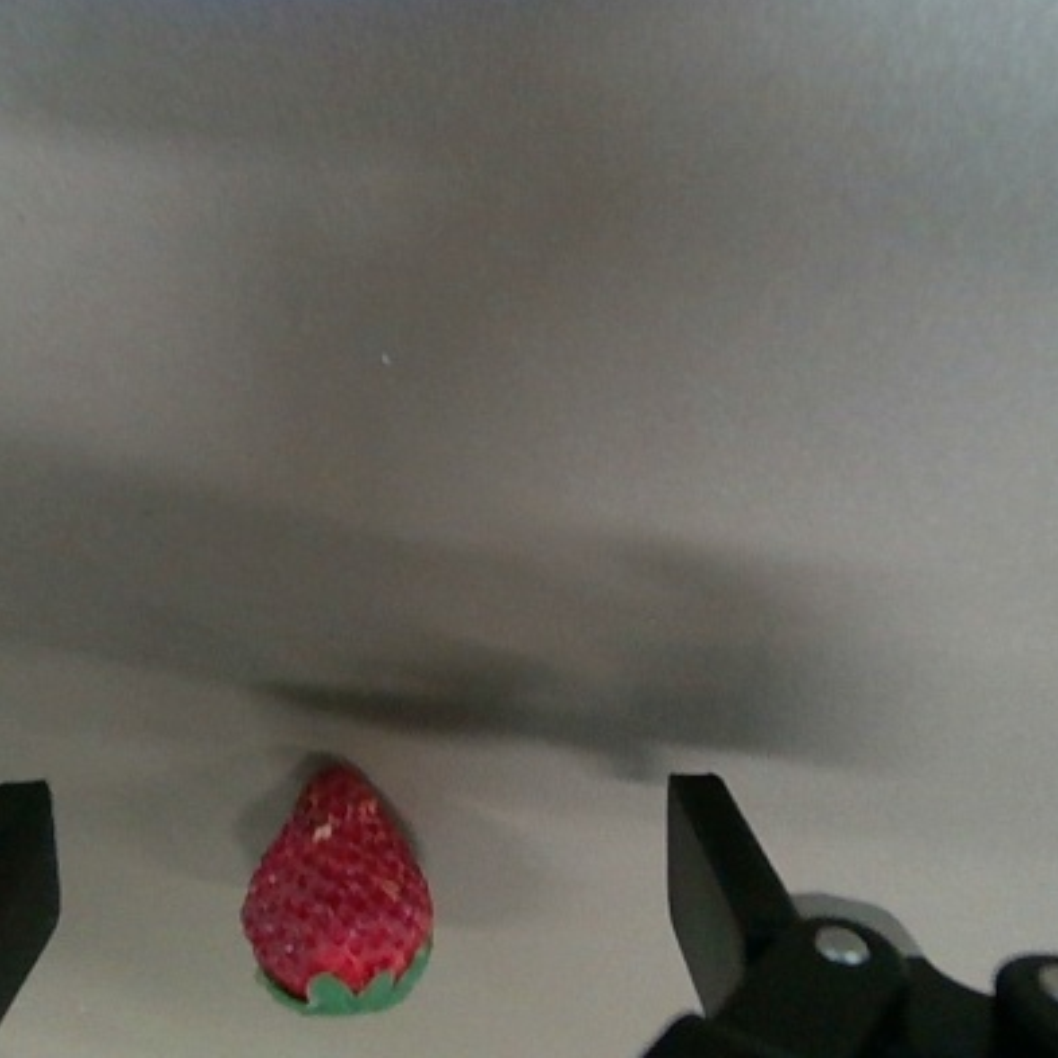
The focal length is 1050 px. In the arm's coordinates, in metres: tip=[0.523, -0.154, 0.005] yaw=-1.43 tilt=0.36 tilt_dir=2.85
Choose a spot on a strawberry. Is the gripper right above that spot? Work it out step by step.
Strawberry: at (337, 897)
Spot straight below the gripper: (375, 749)
Error right in the image ≈ -0.003 m
Error up in the image ≈ -0.012 m
Image right, in the arm's axes = (cos(yaw), sin(yaw)) = (cos(-1.43), sin(-1.43)) = (0.140, -0.990)
Image up, in the arm's axes = (-sin(yaw), cos(yaw)) = (0.990, 0.140)
Move = error right * image right + error up * image up = -0.003 * (0.140, -0.990) + (-0.012) * (0.990, 0.140) = (-0.012, 0.001) m
Goal = tip + move = (0.523, -0.154) + (-0.012, 0.001) = (0.511, -0.153) m
Distance to move = sqrt((-0.012)^2 + 0.001^2) = 0.012 m
Lined up (within 0.02 m)? 0.012 < 0.02, so yes
